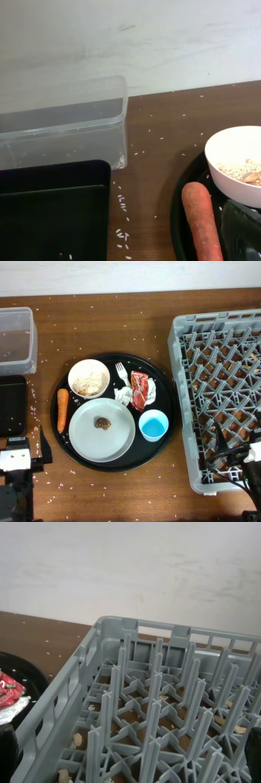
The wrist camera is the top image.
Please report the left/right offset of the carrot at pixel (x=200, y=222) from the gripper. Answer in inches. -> 3.7 inches to the right.
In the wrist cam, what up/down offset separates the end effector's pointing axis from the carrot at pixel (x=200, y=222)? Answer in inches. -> 4.6 inches down.
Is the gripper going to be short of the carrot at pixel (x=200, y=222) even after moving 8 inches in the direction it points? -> No.
